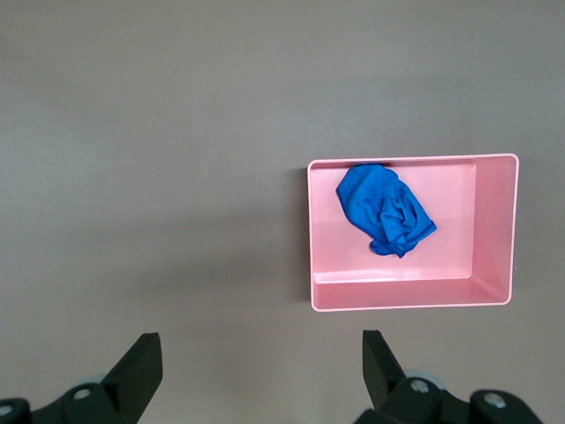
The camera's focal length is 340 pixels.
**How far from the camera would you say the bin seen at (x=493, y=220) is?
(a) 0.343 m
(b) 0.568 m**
(b)

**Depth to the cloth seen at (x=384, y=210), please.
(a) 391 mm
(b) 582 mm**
(b)

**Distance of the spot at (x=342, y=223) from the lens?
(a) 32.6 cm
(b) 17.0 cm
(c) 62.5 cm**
(c)

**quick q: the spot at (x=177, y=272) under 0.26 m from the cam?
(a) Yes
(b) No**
(b)

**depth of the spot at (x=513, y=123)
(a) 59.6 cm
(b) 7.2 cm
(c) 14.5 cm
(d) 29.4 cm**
(a)

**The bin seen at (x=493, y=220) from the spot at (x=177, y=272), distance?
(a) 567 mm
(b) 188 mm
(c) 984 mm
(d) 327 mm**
(a)

